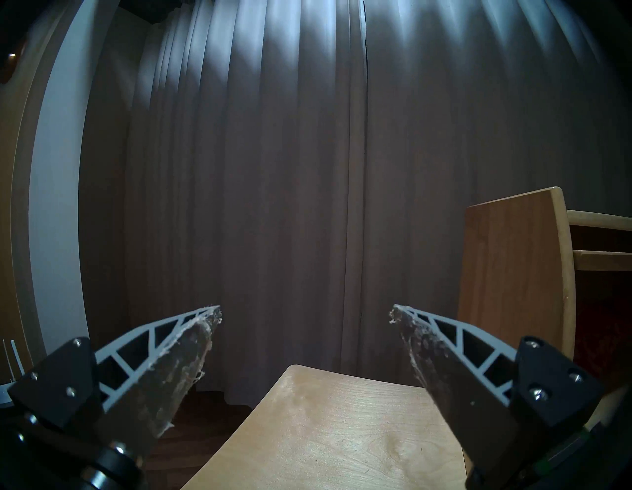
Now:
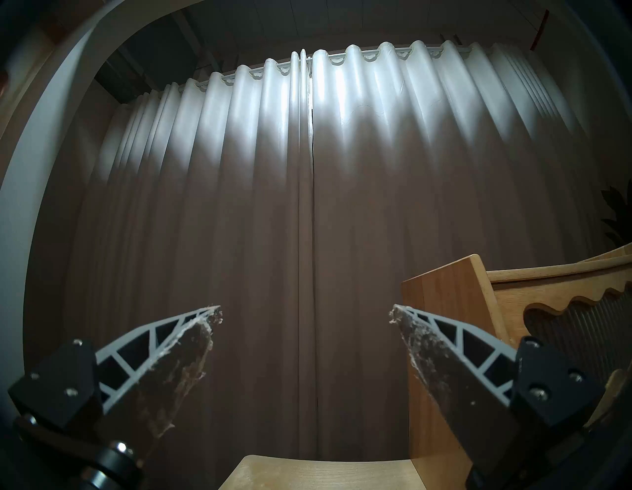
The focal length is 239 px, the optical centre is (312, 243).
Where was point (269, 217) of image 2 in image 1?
[316, 127]
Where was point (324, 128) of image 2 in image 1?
[379, 21]
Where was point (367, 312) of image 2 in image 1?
[419, 234]
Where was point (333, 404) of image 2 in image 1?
[376, 319]
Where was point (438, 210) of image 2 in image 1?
[512, 124]
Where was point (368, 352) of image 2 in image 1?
[415, 274]
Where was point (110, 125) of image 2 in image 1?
[144, 47]
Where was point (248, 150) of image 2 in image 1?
[291, 54]
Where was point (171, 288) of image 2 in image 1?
[223, 206]
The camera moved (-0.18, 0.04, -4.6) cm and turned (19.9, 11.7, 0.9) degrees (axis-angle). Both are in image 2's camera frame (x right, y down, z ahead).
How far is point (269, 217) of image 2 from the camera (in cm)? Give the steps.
Match in image 1: (316, 127)
Lens distortion: small
Corrected for the turn = (316, 127) rotated by (-19.9, -11.7, -0.9) degrees = (267, 217)
Parallax in x = 267 − 269 = -2 px, too small to triangulate
Depth by eye ≈ 131.2 cm
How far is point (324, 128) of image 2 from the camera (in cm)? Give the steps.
Match in image 1: (379, 21)
Lens distortion: too large to triangulate
Depth by eye ≈ 146.6 cm
